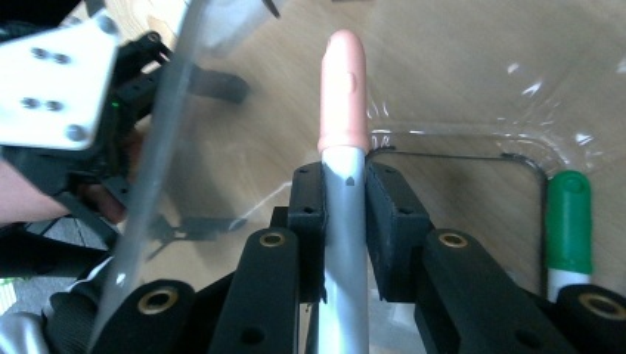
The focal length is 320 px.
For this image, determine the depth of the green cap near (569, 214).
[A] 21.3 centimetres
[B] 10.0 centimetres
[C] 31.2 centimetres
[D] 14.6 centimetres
D
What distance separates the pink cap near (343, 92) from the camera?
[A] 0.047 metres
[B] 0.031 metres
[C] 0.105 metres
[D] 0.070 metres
C
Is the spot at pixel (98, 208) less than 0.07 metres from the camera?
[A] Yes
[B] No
B
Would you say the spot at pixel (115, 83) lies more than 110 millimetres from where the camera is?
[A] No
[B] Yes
B
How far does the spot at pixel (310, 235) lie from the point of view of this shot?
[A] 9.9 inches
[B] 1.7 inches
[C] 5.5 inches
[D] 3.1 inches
D
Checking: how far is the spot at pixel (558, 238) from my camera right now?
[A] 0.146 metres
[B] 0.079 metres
A
